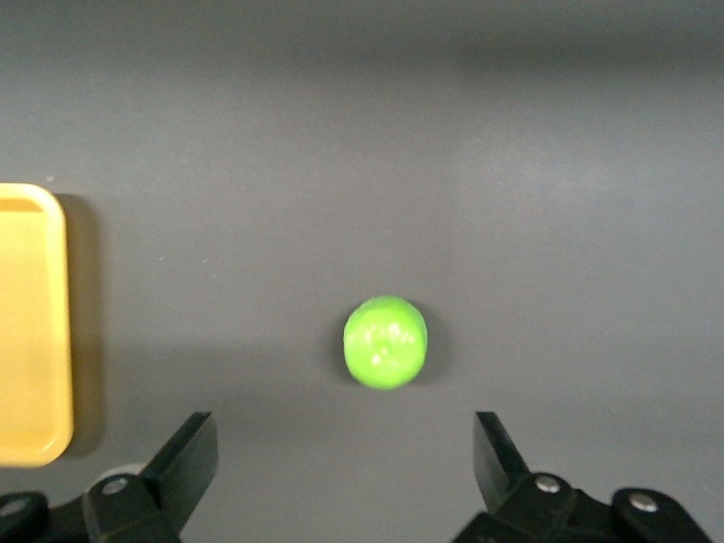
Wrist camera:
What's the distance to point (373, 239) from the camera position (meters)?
About 0.410m.
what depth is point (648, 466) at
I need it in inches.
About 16.3in.
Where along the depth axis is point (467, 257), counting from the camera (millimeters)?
About 407mm.
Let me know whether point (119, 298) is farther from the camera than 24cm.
Yep.
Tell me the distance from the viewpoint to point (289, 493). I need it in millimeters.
About 432mm.
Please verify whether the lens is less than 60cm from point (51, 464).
Yep.
